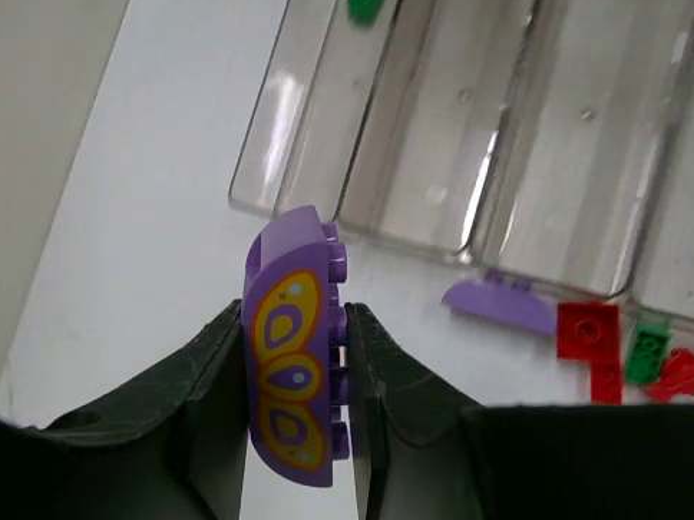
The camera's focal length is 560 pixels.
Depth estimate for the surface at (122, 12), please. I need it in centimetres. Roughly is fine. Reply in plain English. Measured from the camera, the surface at (122, 12) is 49 centimetres away.
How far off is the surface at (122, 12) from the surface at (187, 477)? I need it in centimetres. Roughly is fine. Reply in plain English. The real-world distance between the surface at (187, 477) and the surface at (122, 12) is approximately 52 centimetres.
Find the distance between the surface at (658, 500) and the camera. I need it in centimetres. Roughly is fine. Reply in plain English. The distance from the camera to the surface at (658, 500) is 3 centimetres.
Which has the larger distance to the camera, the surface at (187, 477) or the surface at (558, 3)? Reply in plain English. For the surface at (187, 477) versus the surface at (558, 3), the deeper object is the surface at (558, 3).
